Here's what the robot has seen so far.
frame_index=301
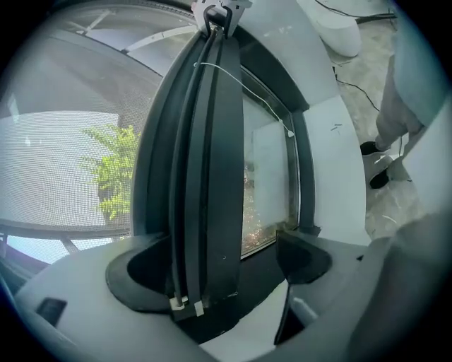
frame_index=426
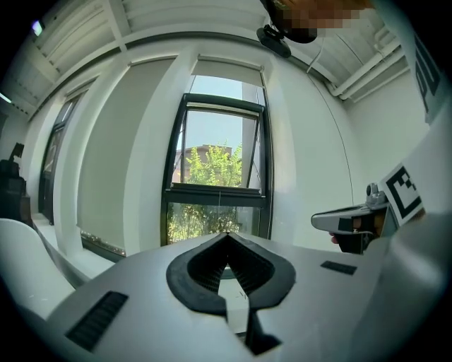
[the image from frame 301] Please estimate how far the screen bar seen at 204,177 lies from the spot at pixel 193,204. 3.1 cm
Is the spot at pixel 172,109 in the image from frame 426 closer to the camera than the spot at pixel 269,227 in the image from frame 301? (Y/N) N
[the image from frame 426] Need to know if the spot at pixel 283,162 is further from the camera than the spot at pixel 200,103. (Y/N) N
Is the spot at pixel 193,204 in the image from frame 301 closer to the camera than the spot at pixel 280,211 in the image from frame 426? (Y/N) Y
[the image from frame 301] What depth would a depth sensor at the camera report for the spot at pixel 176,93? 10.3 cm
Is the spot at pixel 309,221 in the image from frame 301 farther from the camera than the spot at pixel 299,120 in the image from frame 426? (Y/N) N
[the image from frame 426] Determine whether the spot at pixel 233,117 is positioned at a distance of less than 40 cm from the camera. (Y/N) N
